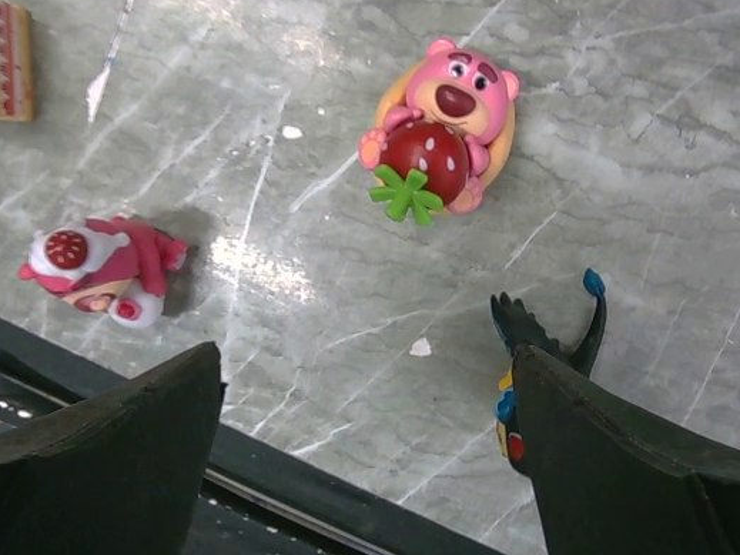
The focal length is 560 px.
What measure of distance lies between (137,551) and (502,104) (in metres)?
0.17

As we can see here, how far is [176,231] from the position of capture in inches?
9.83

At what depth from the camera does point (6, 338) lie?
27.1 centimetres

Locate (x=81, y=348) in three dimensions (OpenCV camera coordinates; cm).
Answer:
(-13.4, 3.3, 26.4)

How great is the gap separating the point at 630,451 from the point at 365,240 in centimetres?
17.2

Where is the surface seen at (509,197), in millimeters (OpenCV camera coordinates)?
(58, -33, 230)

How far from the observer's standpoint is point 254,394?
0.26 m

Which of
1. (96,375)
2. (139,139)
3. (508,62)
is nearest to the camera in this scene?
(508,62)

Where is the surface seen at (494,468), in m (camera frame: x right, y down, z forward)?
(0.056, 0.085, 0.247)

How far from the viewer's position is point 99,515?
8.8cm

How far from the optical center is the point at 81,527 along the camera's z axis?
0.273 feet

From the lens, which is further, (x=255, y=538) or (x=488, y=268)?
(x=255, y=538)

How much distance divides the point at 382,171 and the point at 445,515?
16.3 cm

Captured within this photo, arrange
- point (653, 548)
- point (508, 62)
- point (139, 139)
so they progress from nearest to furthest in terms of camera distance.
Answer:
point (653, 548), point (508, 62), point (139, 139)

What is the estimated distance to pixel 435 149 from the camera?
17.9 centimetres

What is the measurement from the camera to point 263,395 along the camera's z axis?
256 mm

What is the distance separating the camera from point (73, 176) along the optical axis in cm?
25.2

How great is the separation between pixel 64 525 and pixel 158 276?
0.16m

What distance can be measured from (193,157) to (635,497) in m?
0.22

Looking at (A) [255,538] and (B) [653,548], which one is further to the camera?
(A) [255,538]

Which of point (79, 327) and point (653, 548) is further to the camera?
point (79, 327)

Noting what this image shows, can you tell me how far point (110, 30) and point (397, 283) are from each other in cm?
16.2

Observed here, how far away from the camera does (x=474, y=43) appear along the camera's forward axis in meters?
0.22
